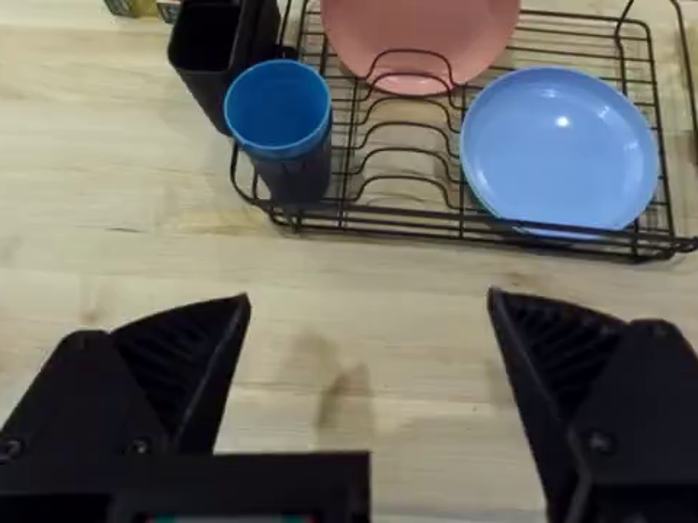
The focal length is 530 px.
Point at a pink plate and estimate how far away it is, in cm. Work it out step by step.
Location: (420, 35)
Opposite edges: (332, 47), (505, 47)
Size in pixels = 505 - 332 = 173 px
True size ~ 16.4 cm
Depth = focal length * true size / size in pixels = 530 * 16.4 / 173 = 50.2 cm
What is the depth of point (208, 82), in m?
0.41
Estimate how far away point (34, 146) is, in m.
0.53
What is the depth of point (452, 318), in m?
0.47
